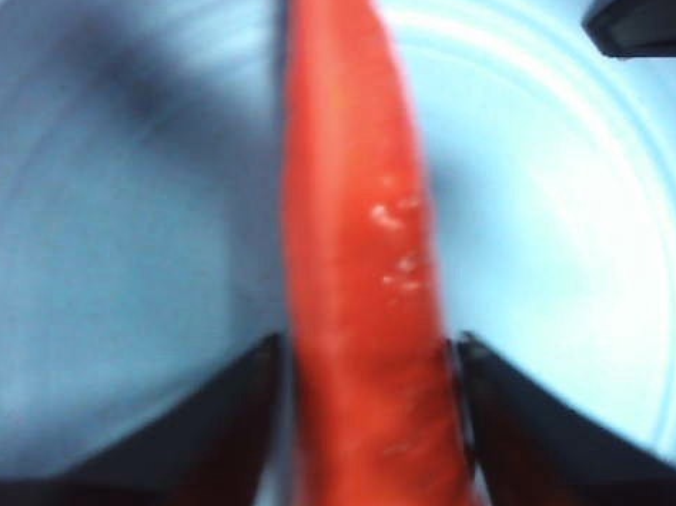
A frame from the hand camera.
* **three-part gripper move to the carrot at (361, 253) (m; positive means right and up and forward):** (-0.002, 0.022, 0.001)
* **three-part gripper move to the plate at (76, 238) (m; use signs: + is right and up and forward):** (-0.062, 0.021, 0.012)
